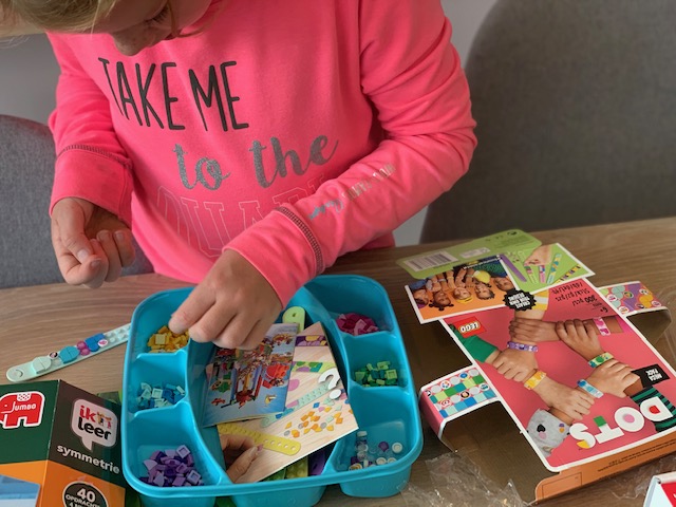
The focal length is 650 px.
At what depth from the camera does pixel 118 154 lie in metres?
0.73

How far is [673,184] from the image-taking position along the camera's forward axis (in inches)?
42.9

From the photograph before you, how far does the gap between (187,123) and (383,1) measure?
23cm

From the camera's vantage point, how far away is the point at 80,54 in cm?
69

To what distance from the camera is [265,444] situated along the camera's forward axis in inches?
20.6

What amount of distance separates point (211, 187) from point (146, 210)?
0.15 m

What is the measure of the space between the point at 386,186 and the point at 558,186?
1.71 ft

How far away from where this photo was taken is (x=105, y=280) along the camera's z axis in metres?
0.66

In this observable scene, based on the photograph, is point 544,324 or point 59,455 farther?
point 544,324

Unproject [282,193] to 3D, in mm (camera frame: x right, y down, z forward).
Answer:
(-62, -66, 716)

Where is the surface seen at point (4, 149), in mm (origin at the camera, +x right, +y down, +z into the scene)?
(-423, -132, 819)

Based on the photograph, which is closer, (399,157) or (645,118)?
(399,157)

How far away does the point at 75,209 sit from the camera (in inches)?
26.0

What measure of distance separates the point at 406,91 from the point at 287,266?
8.5 inches

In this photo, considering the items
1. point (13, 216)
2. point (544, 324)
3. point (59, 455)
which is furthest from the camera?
point (13, 216)

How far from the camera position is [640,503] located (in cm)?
51

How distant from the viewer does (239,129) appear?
66 centimetres

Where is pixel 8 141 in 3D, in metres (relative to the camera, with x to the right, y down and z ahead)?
(-0.42, -0.14, 0.82)

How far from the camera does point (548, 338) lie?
1.90 feet

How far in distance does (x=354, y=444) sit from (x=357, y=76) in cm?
36

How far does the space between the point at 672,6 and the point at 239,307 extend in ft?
2.50

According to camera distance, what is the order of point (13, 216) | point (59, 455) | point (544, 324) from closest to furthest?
1. point (59, 455)
2. point (544, 324)
3. point (13, 216)

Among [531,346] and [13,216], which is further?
[13,216]
